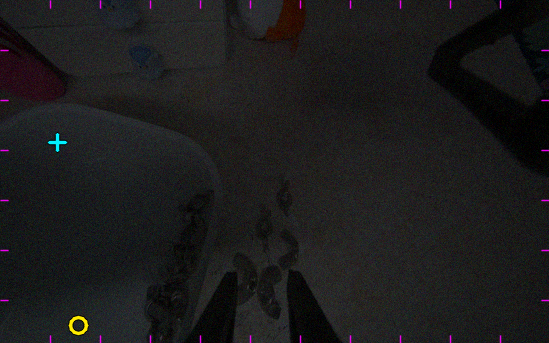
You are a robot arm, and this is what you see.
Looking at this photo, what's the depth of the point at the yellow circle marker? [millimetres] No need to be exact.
159

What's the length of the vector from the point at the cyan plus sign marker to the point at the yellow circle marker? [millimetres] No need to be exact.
143

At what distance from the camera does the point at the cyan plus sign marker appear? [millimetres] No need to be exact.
158

